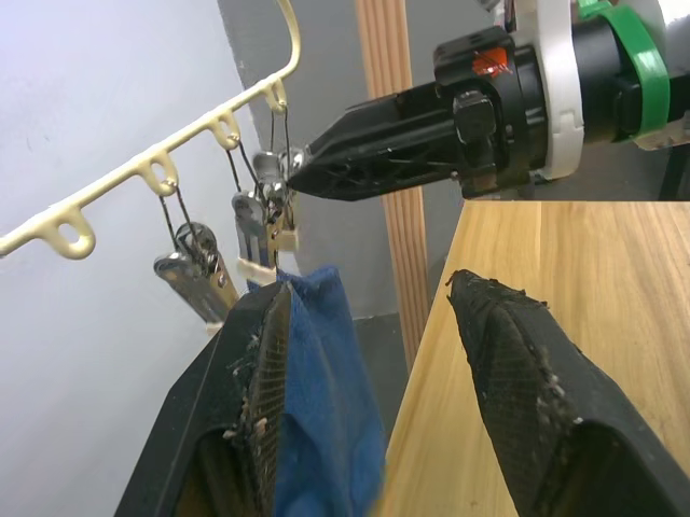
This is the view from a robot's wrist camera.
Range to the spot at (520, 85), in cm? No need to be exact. Close to 14 centimetres.
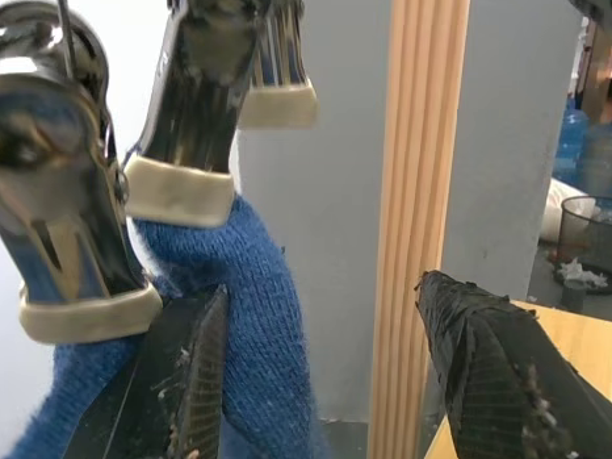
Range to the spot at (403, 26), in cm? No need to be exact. Close to 36 centimetres.
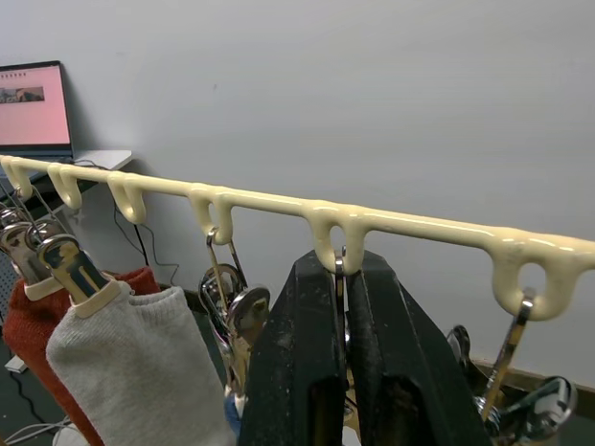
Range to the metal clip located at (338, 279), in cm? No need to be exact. Close to 9 centimetres.
